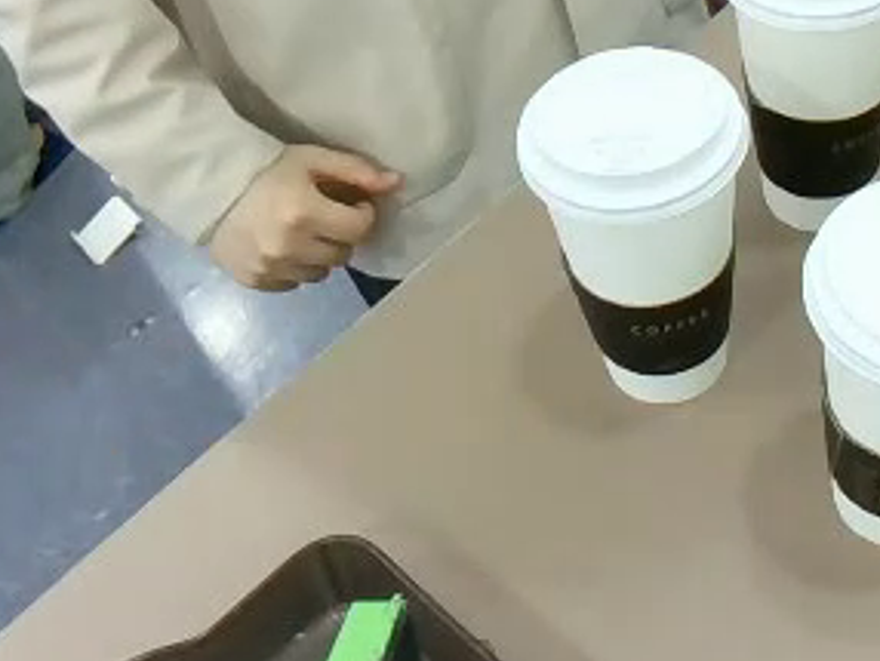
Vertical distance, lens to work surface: 46.4 cm
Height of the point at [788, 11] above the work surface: 15.8 cm
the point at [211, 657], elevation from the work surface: 2.0 cm
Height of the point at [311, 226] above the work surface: 2.8 cm
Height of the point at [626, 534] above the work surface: 0.0 cm
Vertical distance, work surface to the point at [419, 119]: 2.5 cm
